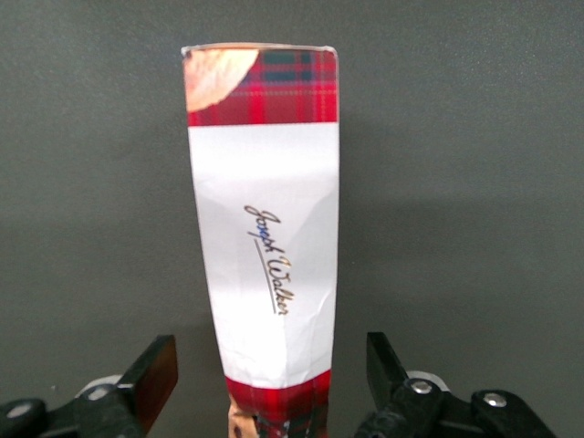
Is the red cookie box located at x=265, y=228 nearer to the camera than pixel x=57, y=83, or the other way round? Going with the red cookie box located at x=265, y=228.
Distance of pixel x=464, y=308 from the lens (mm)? I'd say 194 mm.
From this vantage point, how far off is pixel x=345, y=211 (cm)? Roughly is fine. It's roughly 18 cm from the lens.
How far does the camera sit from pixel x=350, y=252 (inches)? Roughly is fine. That's 7 in.
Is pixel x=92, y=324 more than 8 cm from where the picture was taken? yep
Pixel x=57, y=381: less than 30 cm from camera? yep
